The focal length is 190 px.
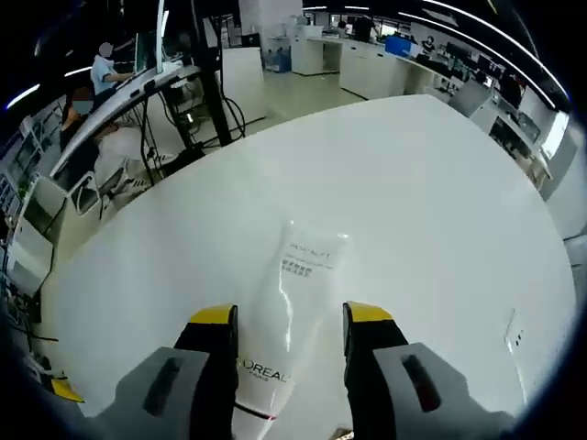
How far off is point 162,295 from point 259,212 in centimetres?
13.0

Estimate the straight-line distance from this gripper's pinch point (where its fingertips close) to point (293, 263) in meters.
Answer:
0.040

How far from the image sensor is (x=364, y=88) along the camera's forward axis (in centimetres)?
186.2

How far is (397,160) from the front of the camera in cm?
23.0

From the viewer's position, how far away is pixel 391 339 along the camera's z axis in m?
0.066

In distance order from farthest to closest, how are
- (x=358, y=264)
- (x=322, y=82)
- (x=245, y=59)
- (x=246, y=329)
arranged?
(x=322, y=82) → (x=245, y=59) → (x=358, y=264) → (x=246, y=329)

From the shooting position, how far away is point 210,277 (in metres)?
0.157

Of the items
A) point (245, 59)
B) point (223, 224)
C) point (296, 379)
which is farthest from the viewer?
point (245, 59)

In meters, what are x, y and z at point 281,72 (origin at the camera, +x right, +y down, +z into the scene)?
(-0.182, -2.719, 2.795)

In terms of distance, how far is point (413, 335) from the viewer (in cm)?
11.7

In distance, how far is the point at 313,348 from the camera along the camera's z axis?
12.2cm

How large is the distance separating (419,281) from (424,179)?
0.475ft

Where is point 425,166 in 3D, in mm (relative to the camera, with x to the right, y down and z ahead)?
(195, -79, 225)

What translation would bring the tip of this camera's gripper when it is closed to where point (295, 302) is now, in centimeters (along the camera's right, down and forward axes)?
(-0.8, 0.9, 1.5)

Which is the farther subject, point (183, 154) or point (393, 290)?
point (183, 154)

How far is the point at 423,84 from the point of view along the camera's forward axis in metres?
1.451

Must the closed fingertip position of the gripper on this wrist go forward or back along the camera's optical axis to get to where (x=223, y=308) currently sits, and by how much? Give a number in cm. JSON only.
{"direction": "back", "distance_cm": 3.2}

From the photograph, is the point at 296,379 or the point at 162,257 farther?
the point at 162,257

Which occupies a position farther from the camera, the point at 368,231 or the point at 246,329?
the point at 368,231

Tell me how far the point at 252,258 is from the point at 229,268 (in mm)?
22

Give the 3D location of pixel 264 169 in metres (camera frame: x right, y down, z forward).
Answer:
(-0.032, -0.062, 0.227)

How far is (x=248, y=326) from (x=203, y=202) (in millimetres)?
143

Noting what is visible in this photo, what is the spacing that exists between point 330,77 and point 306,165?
3.359 meters

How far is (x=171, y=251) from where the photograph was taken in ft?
0.563

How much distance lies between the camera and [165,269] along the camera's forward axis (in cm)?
16.1

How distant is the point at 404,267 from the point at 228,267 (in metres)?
0.159

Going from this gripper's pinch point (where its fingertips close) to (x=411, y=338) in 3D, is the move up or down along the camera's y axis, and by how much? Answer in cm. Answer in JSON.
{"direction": "down", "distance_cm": 4.3}
